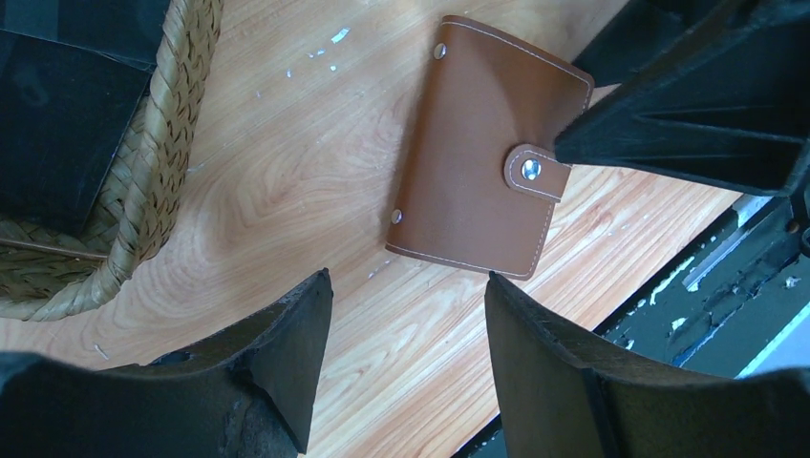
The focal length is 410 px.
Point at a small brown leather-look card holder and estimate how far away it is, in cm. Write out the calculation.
Location: (504, 95)
Endpoints: (461, 268), (520, 40)
Apparent size = sqrt((520 - 461)^2 + (268 - 40)^2) = 236 px
True size ≈ 10.5 cm
Depth = focal length * true size / apparent size = 410 * 10.5 / 236 = 18.2 cm
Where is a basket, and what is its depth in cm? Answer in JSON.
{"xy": [43, 260], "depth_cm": 13.5}
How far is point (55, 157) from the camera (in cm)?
13.7
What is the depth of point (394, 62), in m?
0.179
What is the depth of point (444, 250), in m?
0.189
